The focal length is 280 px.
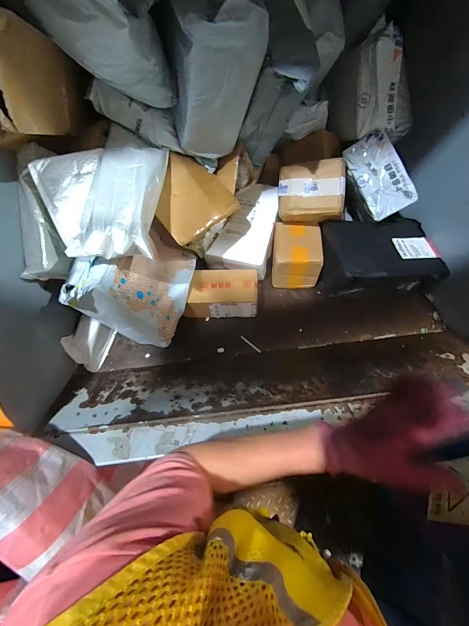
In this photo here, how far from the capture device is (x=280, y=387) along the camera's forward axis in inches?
23.91

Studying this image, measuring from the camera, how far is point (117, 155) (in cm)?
57.6

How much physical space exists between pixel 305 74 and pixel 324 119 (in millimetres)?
296

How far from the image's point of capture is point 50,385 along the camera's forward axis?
2.389 ft

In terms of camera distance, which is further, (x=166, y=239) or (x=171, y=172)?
(x=166, y=239)

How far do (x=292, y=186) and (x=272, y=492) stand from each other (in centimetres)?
119.2

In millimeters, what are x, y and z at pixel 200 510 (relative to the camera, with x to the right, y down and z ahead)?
(-34, 200, 285)

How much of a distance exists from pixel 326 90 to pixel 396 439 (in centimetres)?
92.3

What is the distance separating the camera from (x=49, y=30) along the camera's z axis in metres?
0.45

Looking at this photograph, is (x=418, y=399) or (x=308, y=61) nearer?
(x=418, y=399)

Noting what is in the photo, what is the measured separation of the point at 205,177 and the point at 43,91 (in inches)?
12.82

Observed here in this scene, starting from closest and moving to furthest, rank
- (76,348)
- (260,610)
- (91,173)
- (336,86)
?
(260,610) < (91,173) < (76,348) < (336,86)

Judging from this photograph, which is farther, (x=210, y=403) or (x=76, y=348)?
(x=76, y=348)

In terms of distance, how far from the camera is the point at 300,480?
1207mm

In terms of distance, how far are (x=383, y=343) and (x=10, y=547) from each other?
810 millimetres

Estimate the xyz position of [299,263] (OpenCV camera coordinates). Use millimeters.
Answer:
(170, -129, 731)

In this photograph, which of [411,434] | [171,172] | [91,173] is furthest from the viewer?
[171,172]

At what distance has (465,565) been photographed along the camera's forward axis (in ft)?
1.93

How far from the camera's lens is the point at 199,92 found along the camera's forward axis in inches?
19.70

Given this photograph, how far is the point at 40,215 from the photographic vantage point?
0.56 metres

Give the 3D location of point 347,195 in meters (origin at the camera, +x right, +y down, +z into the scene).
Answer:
(0.386, -0.400, 0.955)

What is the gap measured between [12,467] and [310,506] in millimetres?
1136

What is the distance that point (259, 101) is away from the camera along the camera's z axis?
545 millimetres
